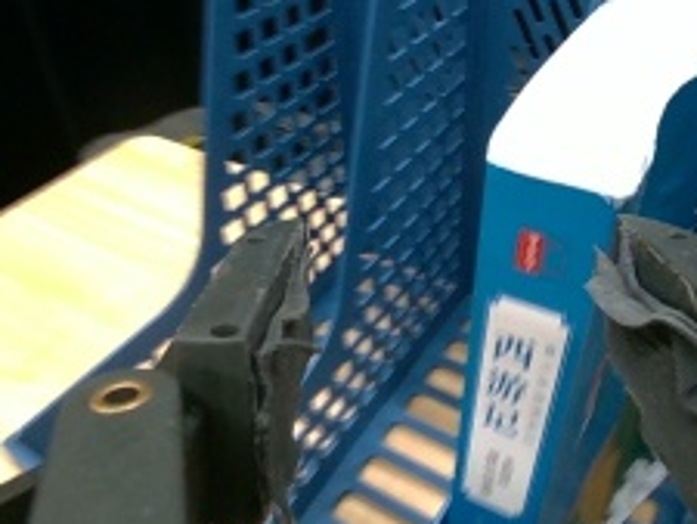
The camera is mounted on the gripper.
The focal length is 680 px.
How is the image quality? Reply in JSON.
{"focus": "somewhat blurry", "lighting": "uneven", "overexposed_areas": true, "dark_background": true}

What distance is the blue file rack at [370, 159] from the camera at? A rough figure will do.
280 mm.

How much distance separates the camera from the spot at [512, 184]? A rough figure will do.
144 mm.

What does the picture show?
A gripper with dark, worn fingers is around a blue book with Chinese characters on its spine, at a blue plastic rack with perforated dividers.

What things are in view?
Gripper fingers, blue rack, blue book, pale wooden-looking surface

